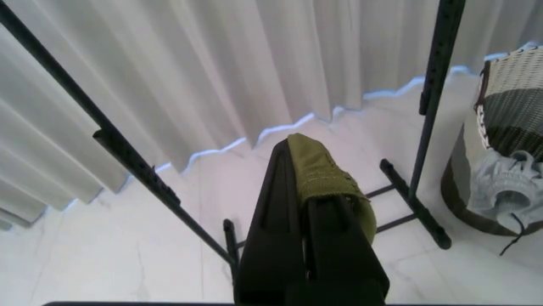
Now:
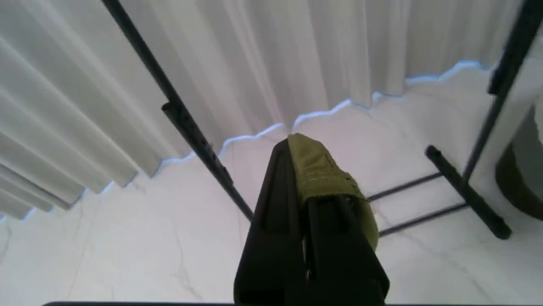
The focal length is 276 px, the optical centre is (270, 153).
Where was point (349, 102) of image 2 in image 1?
[312, 116]
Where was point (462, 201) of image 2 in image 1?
[411, 213]
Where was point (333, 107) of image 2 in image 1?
[296, 121]
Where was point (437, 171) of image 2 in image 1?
[389, 184]
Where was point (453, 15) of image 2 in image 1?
[402, 35]
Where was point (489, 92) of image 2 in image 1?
[420, 113]
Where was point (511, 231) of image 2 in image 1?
[451, 241]
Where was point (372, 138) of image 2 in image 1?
[332, 152]
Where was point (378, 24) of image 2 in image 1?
[332, 43]
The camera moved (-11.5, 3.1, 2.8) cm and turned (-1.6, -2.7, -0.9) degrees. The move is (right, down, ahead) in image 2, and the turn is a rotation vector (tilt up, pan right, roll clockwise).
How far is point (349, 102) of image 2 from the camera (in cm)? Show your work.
Same point in image 1: (312, 116)
Lens distortion: small
With the camera's turn undone = (312, 116) rotated by (1.6, 2.7, 0.9) degrees = (326, 109)
Parallax in x = 326 - 349 = -23 px
Pixels from centre = 326 - 270 = 56 px
Depth = (focal length × move right - pixels from centre × move ahead) / parallax = (276 × (-11.5) - 56 × 2.8) / (-23) = (-3174 - 156.8) / (-23) = -3330.8 / (-23) = 144.8 cm
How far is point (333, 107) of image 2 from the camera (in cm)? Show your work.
Same point in image 1: (296, 121)
Lens distortion: small
With the camera's turn undone = (296, 121) rotated by (1.6, 2.7, 0.9) degrees = (310, 113)
Parallax in x = 310 - 333 = -23 px
Pixels from centre = 310 - 270 = 40 px
Depth = (focal length × move right - pixels from centre × move ahead) / parallax = (276 × (-11.5) - 40 × 2.8) / (-23) = (-3174 - 112) / (-23) = -3286 / (-23) = 142.9 cm
